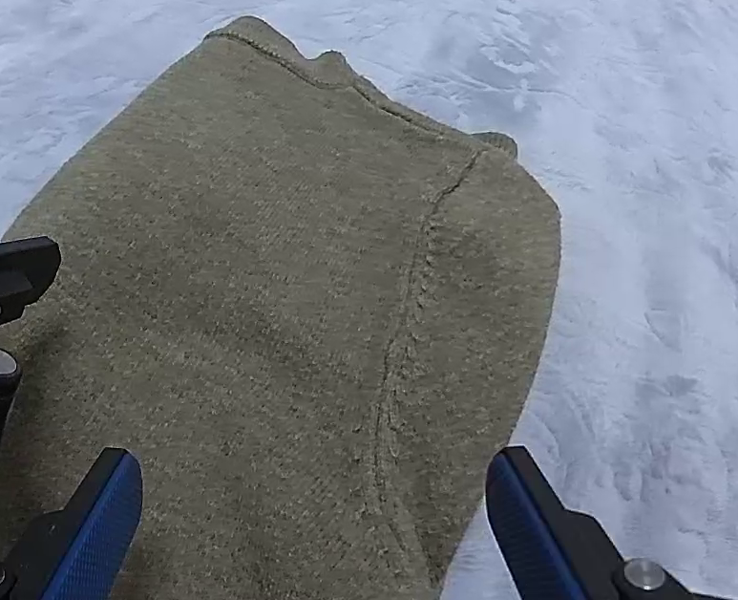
camera depth of the sweater seen at 289,342 (millimetres): 183
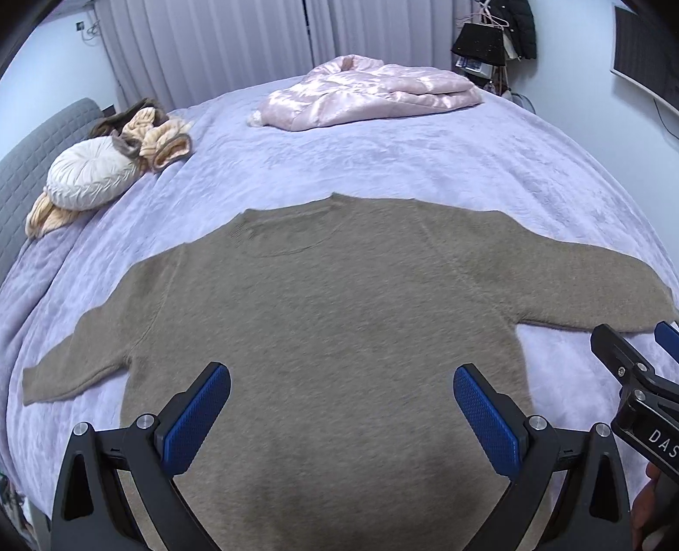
camera depth of the olive-brown knit sweater seen at 329,321 (millimetres): 238
